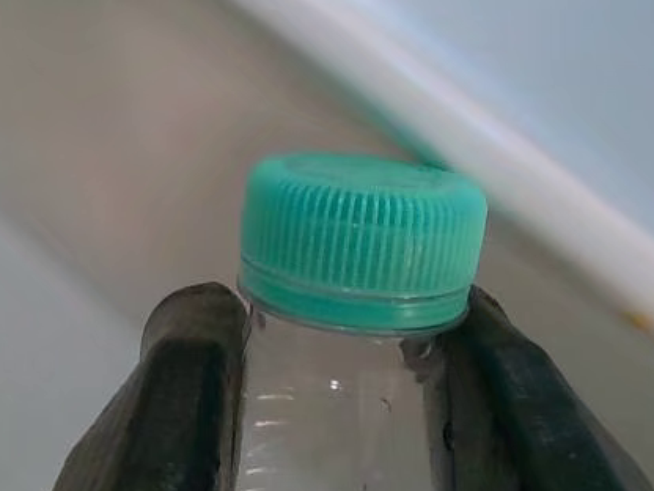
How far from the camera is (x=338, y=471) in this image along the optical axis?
91 millimetres

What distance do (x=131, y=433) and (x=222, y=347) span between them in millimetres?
16

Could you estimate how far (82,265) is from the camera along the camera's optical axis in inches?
5.76

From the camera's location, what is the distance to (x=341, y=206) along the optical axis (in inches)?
2.88

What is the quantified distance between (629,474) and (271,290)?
43 millimetres

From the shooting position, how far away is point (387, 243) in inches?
2.90

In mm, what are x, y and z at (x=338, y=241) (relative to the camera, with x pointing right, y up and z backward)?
(1, 0, -74)

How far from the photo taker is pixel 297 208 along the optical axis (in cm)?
7.5

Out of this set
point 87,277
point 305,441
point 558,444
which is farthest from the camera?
point 87,277

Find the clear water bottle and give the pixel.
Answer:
(334, 477)

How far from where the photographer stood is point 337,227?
0.073m

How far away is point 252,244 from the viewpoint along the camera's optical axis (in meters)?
0.080

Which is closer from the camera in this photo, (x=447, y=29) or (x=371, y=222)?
(x=371, y=222)

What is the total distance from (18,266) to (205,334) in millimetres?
98

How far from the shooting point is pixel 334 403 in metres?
0.087

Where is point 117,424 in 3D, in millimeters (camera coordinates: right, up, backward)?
(-21, -18, -62)

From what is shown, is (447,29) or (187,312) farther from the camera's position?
(447,29)
